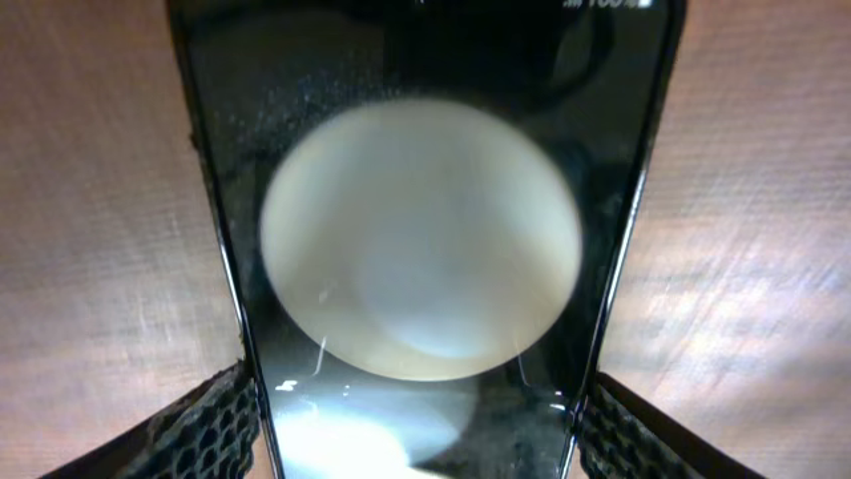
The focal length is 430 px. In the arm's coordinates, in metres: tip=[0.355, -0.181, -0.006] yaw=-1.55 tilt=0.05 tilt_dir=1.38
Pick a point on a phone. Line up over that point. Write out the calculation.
Phone: at (560, 64)
Where the gripper would land: (422, 393)
Gap right in the picture ≈ 0.021 m
Gap up in the picture ≈ 0.068 m
Picture right, in the arm's axes = (cos(yaw), sin(yaw)) = (cos(-1.55), sin(-1.55)) = (0.021, -1.000)
Picture up, in the arm's axes = (-sin(yaw), cos(yaw)) = (1.000, 0.021)
Move = gap right × picture right + gap up × picture up = 0.021 × (0.021, -1.000) + 0.068 × (1.000, 0.021) = (0.068, -0.020) m
Target = tip + move = (0.355, -0.181) + (0.068, -0.020) = (0.423, -0.201) m
Distance to move = √(0.068² + (-0.020)²) = 0.071 m
Lined up already (within 0.02 m)? 0.071 ≥ 0.02, so no
